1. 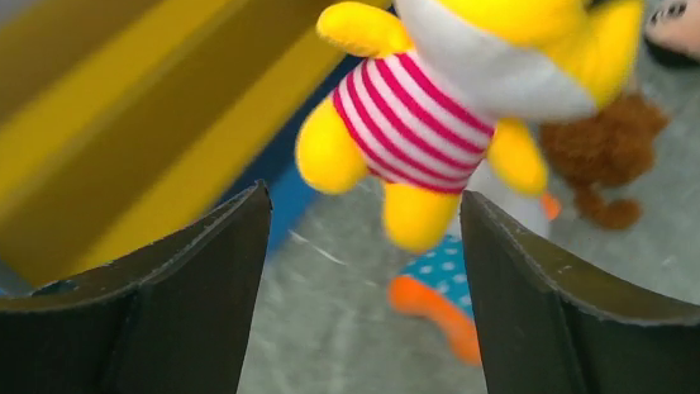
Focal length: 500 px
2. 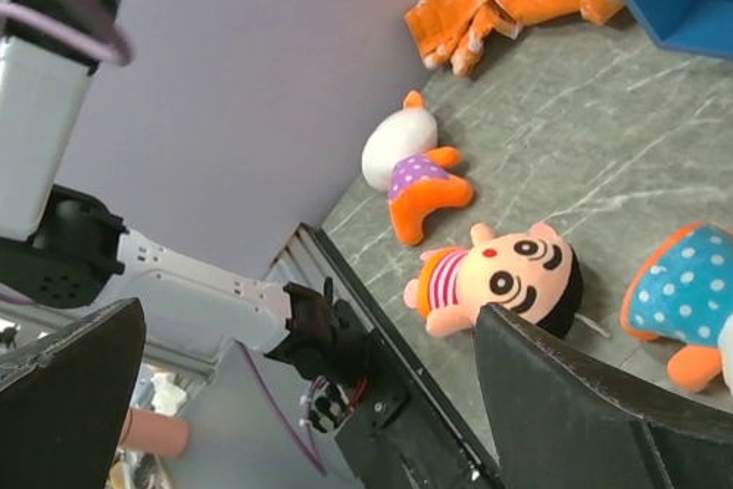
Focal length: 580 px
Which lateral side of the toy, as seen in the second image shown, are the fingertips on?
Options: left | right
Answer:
left
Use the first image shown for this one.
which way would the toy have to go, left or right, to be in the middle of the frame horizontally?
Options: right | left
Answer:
left
